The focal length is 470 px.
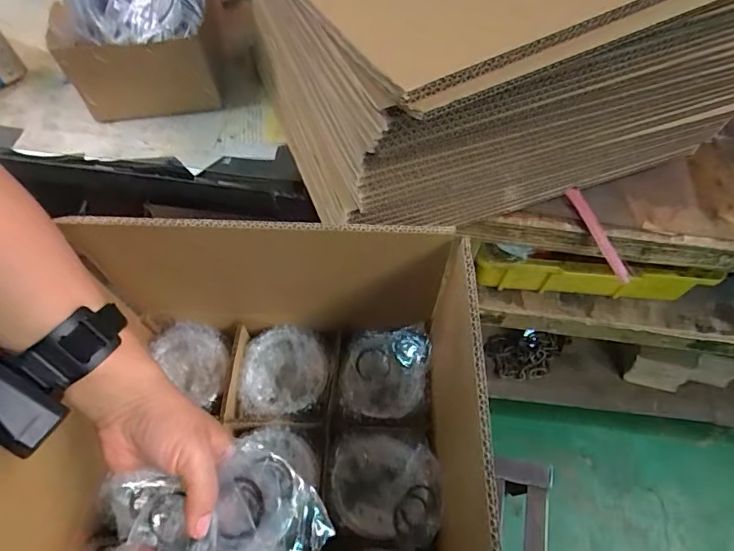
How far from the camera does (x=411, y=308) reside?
19.81 inches

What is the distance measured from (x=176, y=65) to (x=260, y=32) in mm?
108

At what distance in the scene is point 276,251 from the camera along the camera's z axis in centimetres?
47.6

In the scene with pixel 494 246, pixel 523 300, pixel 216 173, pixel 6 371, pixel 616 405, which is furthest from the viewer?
pixel 616 405

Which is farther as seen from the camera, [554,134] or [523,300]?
[523,300]

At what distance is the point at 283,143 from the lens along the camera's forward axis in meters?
0.52

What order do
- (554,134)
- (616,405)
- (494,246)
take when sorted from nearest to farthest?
(554,134) < (494,246) < (616,405)

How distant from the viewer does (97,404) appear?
32.2 centimetres

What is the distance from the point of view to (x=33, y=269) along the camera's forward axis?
11.82 inches

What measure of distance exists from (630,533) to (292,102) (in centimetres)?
112.4

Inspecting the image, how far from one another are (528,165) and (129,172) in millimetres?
421

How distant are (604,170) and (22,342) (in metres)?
0.53

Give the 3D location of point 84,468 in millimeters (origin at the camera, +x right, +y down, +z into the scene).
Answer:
(-258, 177, 428)

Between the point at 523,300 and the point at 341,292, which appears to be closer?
the point at 341,292

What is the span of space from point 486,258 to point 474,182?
0.21 meters

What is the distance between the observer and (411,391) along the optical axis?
0.53 m

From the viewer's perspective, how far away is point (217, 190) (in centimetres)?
51.7

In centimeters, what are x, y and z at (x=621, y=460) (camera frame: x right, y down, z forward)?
(57.8, 42.0, 106.3)

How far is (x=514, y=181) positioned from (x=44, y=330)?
1.300ft

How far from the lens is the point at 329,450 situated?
1.596 feet

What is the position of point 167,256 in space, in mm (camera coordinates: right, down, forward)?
(-215, -21, 506)

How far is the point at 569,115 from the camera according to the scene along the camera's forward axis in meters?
0.40

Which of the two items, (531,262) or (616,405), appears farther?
(616,405)
